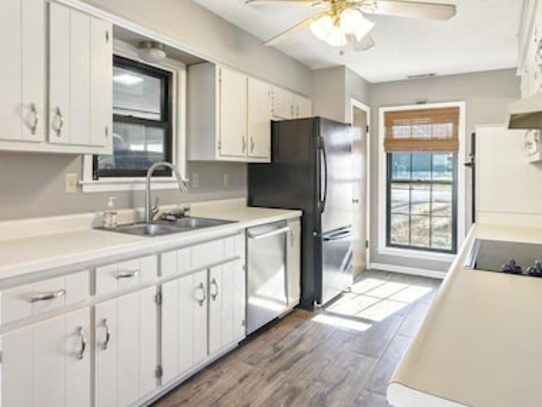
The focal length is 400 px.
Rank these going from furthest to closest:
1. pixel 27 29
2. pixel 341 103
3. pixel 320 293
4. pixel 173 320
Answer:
pixel 341 103, pixel 320 293, pixel 173 320, pixel 27 29

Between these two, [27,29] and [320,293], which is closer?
[27,29]

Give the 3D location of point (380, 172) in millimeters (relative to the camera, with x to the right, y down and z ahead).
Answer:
(1451, -420, 5635)

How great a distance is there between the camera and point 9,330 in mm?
1433

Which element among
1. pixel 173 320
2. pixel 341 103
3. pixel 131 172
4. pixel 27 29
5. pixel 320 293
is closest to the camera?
pixel 27 29

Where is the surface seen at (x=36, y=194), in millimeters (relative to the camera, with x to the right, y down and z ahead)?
(-1297, -47, 2111)

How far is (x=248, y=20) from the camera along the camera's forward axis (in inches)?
134

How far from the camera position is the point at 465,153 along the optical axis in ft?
16.8

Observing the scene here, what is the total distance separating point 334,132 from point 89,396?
3.09 metres

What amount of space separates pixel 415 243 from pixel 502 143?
2518 millimetres

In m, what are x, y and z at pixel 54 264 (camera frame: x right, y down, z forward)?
(-0.89, 0.25, 1.57)

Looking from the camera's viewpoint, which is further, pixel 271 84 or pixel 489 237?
pixel 271 84

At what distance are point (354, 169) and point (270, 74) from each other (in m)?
1.62

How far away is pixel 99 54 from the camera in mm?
2168

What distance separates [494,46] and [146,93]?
3379 mm

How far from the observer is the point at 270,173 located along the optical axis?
3.95 m

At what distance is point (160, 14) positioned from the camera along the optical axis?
2702mm

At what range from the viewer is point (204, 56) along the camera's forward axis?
10.1ft

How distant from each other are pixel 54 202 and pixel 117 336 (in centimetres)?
89

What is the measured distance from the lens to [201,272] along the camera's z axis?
8.13 ft

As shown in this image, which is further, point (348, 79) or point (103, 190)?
point (348, 79)

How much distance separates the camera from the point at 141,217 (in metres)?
2.79

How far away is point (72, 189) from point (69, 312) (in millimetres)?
921
